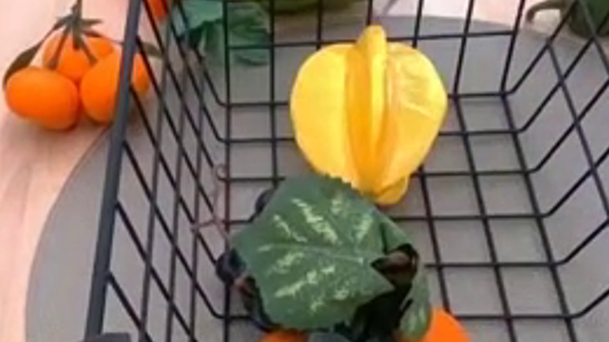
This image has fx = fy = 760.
camera-to-spot at (249, 17) minus camera-to-spot at (343, 155)? Use a full sentence.

From the viewpoint, the spot at (249, 17) is farther than the spot at (343, 155) by approximately 11.3 centimeters.

Estimate depth: the spot at (568, 167). Use a full sentence.

Seen from the camera, the spot at (568, 167) lies at a depth of 40.8 centimeters.

What's the camera depth reading for the spot at (432, 118)? Use a full sentence.

The spot at (432, 118) is at a depth of 34.7 centimeters.

Find the distance between the spot at (542, 303) and the camera. Use a full sentence.

The camera is separated from the spot at (542, 303) by 35.4 centimeters.

Estimate the real-world distance between the spot at (249, 17) and the spot at (432, 118). Use a full sentence.

Between the spot at (249, 17) and the spot at (432, 118), the distance is 14.8 centimeters.

Quick one: depth of the spot at (195, 204)? Use a full sentence.

By my estimate, the spot at (195, 204) is 36.4 centimeters from the camera.

